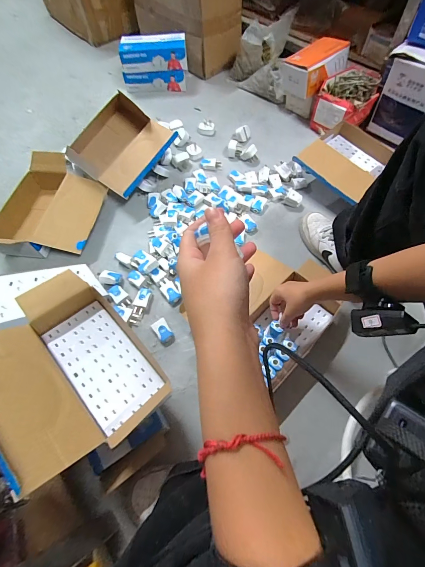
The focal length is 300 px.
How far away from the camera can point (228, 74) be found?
40.45 inches

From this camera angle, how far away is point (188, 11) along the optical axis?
83.0cm

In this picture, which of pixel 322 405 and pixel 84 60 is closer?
pixel 322 405

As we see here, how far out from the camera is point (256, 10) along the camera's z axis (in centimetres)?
98.0

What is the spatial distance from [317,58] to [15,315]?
980 mm

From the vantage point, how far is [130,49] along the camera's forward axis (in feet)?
2.888

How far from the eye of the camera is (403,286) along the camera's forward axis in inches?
13.08

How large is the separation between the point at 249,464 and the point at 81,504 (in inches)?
18.21

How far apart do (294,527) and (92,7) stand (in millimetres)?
1451

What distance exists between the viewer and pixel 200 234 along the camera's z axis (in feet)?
0.759

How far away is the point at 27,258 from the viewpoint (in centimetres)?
71.0

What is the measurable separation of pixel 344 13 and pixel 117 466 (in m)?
1.491

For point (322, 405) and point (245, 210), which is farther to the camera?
point (245, 210)

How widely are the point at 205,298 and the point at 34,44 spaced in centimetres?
149.1

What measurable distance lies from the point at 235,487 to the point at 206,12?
115.4 centimetres

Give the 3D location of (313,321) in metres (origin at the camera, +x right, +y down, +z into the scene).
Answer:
(0.205, 0.072, 0.606)

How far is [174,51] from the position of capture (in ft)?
2.888

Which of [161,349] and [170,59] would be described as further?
[170,59]

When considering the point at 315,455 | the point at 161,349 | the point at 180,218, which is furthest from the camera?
the point at 180,218

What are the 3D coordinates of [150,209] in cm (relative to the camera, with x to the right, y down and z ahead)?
(-16.0, -19.8, 76.5)

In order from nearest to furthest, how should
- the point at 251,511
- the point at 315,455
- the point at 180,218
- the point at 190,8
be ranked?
the point at 251,511
the point at 315,455
the point at 180,218
the point at 190,8

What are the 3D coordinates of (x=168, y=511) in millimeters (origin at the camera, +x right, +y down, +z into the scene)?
(-46, 237, 346)

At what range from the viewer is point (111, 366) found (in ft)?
1.690
